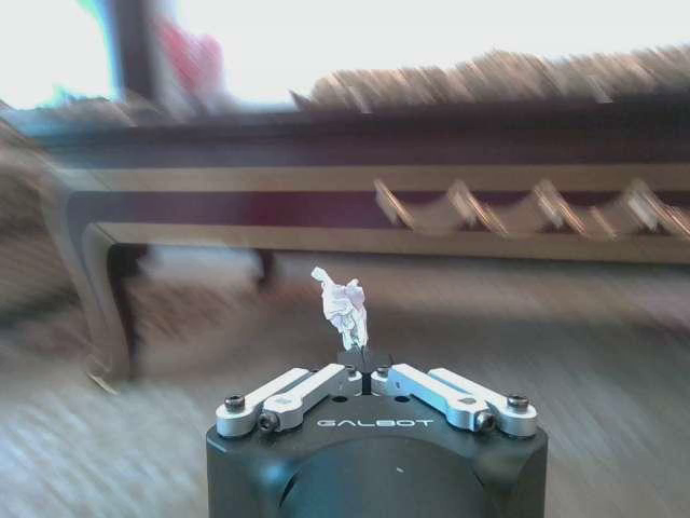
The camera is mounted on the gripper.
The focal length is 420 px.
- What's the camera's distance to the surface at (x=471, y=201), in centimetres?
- 54.2 centimetres
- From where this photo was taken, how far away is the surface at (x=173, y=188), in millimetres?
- 668 millimetres
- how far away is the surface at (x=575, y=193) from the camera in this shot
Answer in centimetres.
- 51.4 centimetres
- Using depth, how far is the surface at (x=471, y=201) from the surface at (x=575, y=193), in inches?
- 4.8 inches
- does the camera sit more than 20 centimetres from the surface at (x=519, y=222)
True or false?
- true
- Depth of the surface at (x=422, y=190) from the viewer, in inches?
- 21.9 inches
